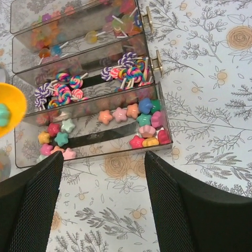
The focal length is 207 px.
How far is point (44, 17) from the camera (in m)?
0.42
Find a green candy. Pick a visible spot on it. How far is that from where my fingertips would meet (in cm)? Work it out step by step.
Where the fingertips would meet: pixel (103, 155), depth ≈ 14.9 cm
Green candy: pixel (0, 114), depth ≈ 19.8 cm
Ahead = object depth − fingertip depth = 19.8 − 14.9 = 4.9 cm
Right of the fingertips ≈ -10.0 cm
Down from the fingertips ≈ -3.2 cm
Total distance = √(ahead² + right² + down²) = √(4.9² + (-10.0)² + (-3.2)²) = 11.6 cm
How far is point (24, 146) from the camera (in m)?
0.38
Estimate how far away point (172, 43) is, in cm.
33.5
